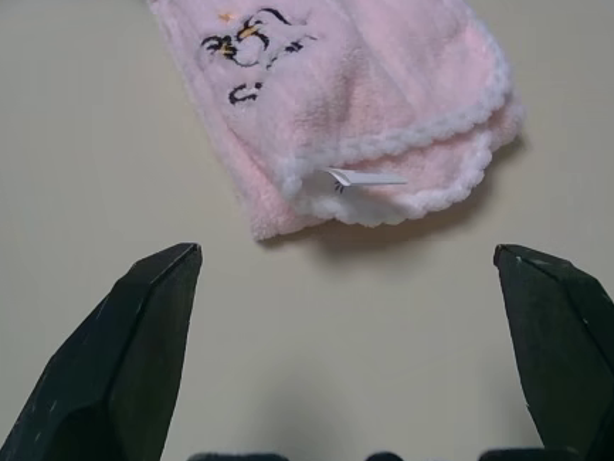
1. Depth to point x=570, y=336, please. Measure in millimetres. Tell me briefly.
The camera is separated from point x=570, y=336 by 92 millimeters.
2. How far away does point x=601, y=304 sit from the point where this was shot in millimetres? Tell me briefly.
The estimated depth of point x=601, y=304 from the camera is 93 millimeters.
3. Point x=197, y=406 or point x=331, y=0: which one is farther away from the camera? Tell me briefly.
Looking at point x=197, y=406 and point x=331, y=0, the one further back is point x=331, y=0.
